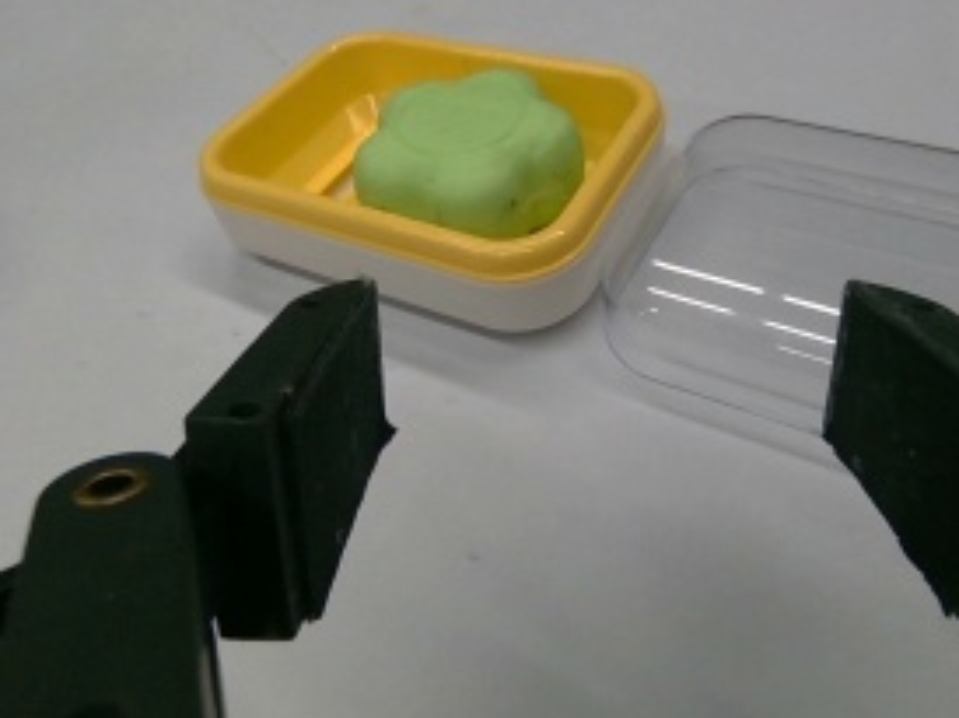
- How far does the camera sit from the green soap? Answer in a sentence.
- It's roughly 199mm from the lens.
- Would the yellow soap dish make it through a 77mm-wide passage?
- Nope.
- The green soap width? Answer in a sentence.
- I'd say 62mm.
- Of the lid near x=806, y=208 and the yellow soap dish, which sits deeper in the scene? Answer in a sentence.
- The more distant is the lid.
